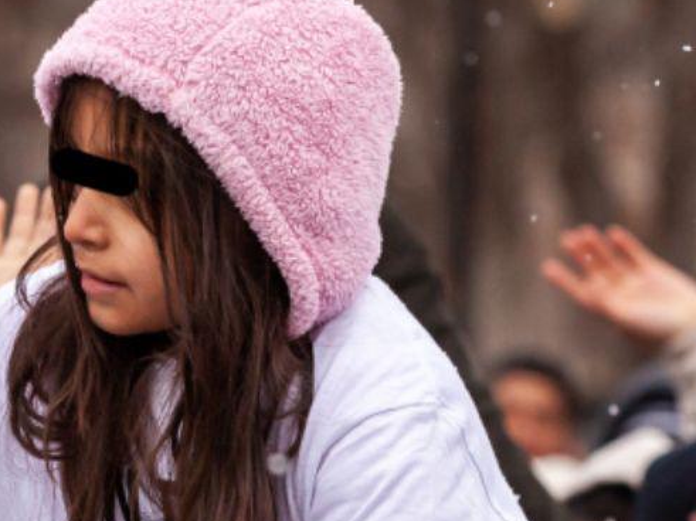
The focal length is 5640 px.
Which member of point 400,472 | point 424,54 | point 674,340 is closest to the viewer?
point 400,472

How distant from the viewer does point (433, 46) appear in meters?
45.7

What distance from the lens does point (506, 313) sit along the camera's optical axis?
61373 millimetres

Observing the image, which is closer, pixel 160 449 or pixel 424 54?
pixel 160 449

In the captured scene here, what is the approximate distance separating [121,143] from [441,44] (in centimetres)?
3909

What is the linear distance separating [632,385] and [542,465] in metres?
0.66

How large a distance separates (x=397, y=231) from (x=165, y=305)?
2.78 meters

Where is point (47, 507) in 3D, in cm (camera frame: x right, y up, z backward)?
(-34, -28, -644)

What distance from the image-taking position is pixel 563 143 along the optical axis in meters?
39.0

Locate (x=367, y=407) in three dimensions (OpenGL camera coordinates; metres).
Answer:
(0.02, -0.15, -5.95)

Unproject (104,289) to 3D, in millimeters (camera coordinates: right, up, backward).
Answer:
(-264, -31, -6107)

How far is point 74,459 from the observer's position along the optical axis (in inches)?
245

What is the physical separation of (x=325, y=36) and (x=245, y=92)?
0.64 feet

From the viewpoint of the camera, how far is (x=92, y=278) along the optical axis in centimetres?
613

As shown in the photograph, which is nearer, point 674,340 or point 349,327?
point 349,327

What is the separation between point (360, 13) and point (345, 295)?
35 centimetres

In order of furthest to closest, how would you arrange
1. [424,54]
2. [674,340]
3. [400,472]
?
1. [424,54]
2. [674,340]
3. [400,472]

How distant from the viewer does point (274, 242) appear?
6.03 meters

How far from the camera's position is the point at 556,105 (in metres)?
39.6

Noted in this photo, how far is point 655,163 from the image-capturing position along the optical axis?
3552cm

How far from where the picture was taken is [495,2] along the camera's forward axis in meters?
40.2

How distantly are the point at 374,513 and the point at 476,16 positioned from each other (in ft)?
94.2

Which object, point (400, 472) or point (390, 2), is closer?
point (400, 472)
